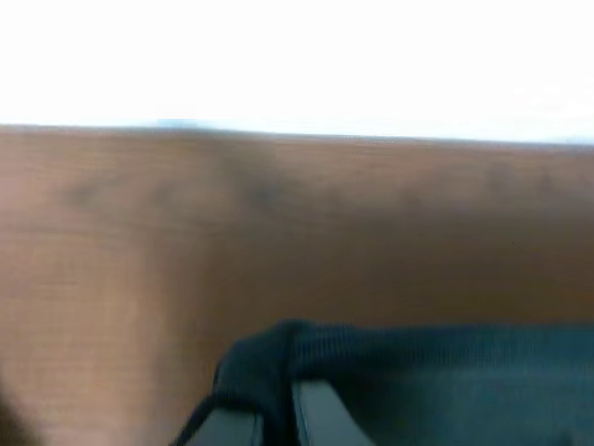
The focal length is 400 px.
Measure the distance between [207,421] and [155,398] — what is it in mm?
341

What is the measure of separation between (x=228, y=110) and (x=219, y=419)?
451 mm

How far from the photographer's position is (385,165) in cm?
54.2

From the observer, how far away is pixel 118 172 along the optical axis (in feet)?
1.462

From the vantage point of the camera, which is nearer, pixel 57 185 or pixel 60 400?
pixel 60 400

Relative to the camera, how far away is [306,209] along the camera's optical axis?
1.582 ft

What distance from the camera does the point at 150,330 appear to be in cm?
38.0

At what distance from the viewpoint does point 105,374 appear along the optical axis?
0.354 metres

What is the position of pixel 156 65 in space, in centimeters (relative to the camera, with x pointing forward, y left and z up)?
(40.5, 14.4, 16.2)

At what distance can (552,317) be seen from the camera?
0.497 meters

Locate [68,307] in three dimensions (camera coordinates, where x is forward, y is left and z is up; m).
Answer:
(0.371, 0.218, -0.081)

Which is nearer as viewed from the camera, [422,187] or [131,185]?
[131,185]

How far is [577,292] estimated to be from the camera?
523 millimetres

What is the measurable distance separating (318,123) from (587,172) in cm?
43.8

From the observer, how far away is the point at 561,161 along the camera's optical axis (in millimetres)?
629

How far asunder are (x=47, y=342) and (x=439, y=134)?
533mm

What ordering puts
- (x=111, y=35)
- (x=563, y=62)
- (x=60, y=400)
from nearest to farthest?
(x=60, y=400), (x=111, y=35), (x=563, y=62)

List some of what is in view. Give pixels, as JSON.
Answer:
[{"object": "black tee", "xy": [265, 359]}]
